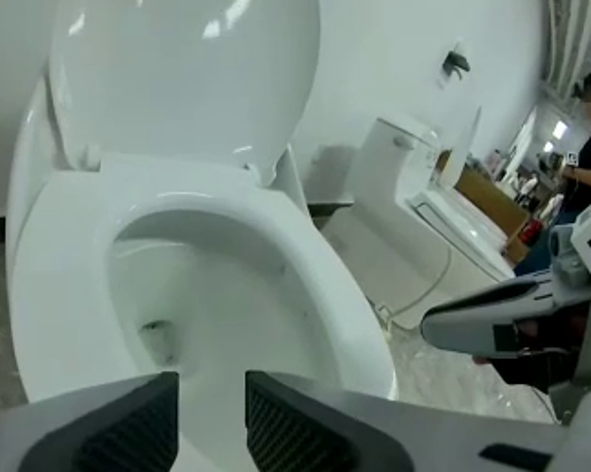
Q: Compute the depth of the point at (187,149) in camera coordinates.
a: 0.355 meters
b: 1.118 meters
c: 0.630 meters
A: a
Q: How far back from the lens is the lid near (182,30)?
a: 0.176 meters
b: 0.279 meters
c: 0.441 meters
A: b
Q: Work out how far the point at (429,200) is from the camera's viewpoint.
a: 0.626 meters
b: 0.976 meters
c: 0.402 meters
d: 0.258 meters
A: b
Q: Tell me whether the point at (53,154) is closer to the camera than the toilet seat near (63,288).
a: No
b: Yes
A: a
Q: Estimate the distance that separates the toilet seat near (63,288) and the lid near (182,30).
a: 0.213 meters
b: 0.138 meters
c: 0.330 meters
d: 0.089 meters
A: c
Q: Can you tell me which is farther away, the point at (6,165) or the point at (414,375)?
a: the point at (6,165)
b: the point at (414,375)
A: b
